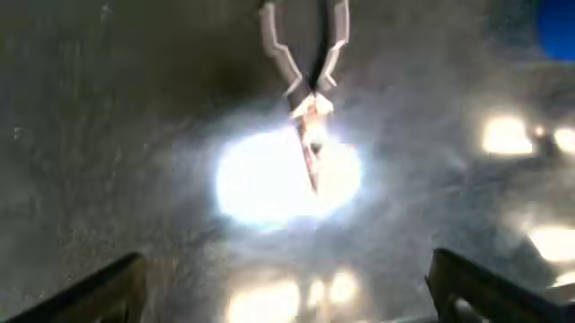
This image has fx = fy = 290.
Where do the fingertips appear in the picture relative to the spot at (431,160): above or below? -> below
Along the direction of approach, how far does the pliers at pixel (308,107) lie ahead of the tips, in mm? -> about 142 mm
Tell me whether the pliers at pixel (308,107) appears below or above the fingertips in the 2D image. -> above
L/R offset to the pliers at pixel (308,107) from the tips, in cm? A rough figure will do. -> right by 1 cm
